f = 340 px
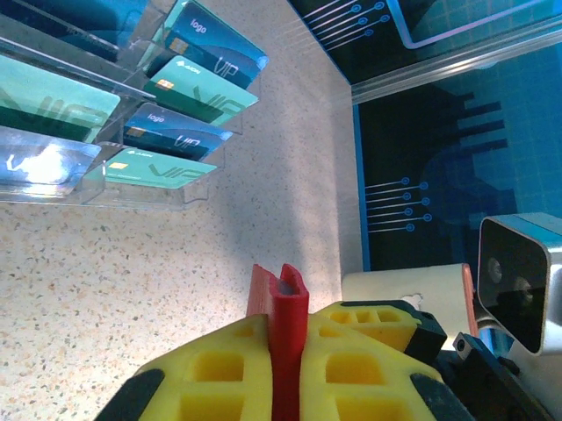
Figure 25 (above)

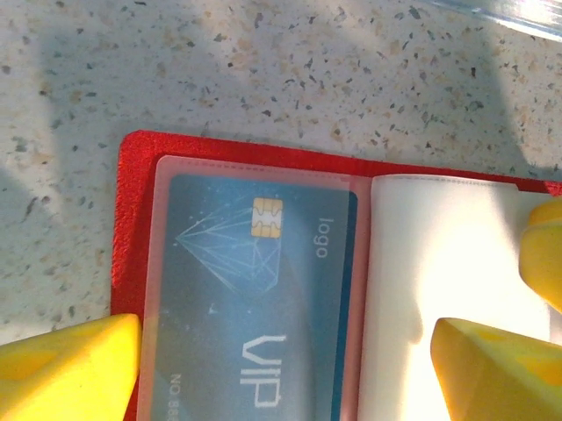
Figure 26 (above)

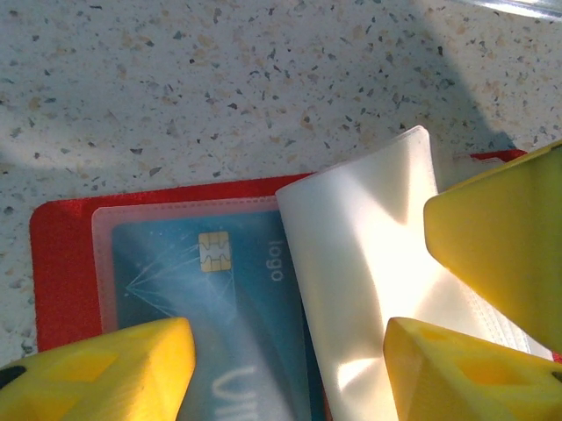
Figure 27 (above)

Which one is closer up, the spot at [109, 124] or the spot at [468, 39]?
the spot at [109, 124]

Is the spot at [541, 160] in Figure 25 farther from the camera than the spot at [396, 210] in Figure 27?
yep

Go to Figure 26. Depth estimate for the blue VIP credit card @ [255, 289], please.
9.9 centimetres

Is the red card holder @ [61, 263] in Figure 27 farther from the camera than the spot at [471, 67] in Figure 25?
nope

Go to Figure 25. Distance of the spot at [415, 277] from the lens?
55.7 centimetres

